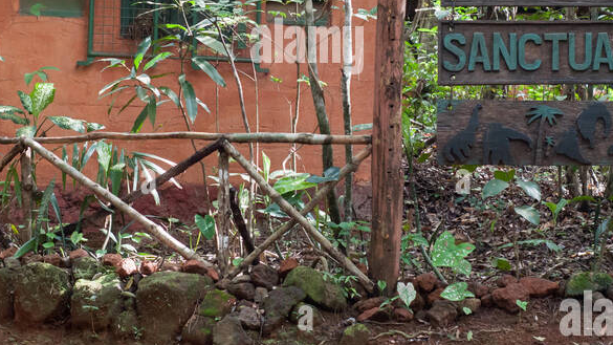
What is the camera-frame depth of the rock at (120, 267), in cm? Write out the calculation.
Edges: (100, 261), (139, 270)
Physical size parallel to the image plane ≈ 22.8 cm
Apparent size = √((139 - 100)² + (270 - 261)²) = 40 px
Focal length ≈ 1070 px
Distance = focal length · physical size / apparent size = 1070 · 22.8 / 40 = 609.9 cm
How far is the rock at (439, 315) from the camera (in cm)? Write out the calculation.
Edges: (419, 312), (458, 312)
Physical size parallel to the image plane ≈ 20.5 cm
Apparent size = 458 - 419 = 39 px
Distance = focal length · physical size / apparent size = 1070 · 20.5 / 39 = 562.4 cm
